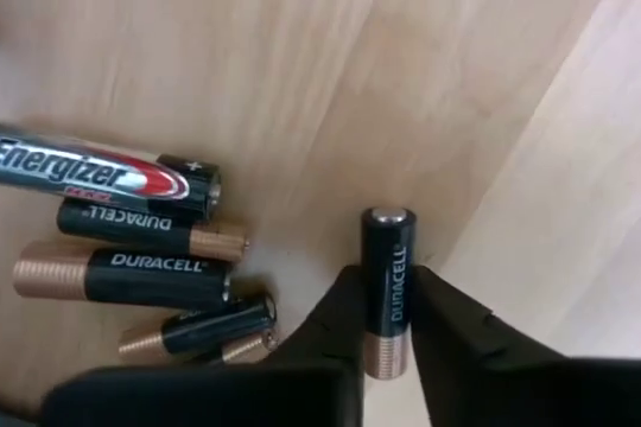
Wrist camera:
If you sort the thin dark cylindrical battery at (387, 223) and the dark copper-ended battery at (205, 239) by negative x ascending, which is at index 0, the dark copper-ended battery at (205, 239) or the thin dark cylindrical battery at (387, 223)?
the thin dark cylindrical battery
To move the small battery at (63, 271) closer to the middle of the picture, which way would it have to go, right or left?
right
Shove the dark copper-ended battery at (205, 239) away from the thin dark cylindrical battery at (387, 223): does it go right or left in this picture?
left
